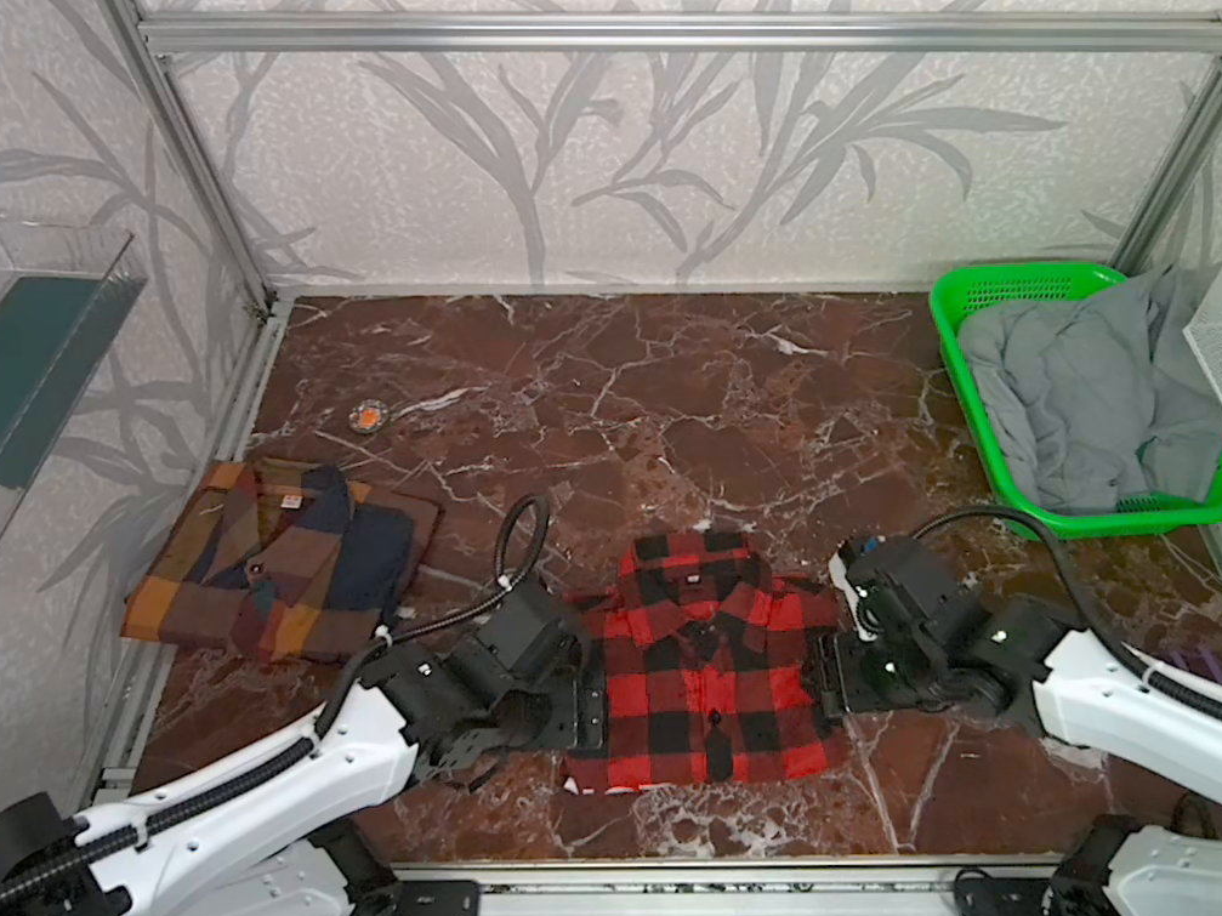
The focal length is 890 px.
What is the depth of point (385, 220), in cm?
120.4
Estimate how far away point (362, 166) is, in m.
1.134
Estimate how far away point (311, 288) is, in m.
1.287
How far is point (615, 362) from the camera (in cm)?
117.3
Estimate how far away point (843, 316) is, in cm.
123.0
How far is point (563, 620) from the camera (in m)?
0.665
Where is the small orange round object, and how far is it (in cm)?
(365, 416), 110.2 cm
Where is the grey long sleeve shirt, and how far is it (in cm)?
(1102, 398), 109.7 cm
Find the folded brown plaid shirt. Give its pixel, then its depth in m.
(257, 508), 0.969 m
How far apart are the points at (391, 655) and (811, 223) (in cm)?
82.4
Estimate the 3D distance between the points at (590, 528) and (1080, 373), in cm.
63.2
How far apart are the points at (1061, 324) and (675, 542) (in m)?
0.577
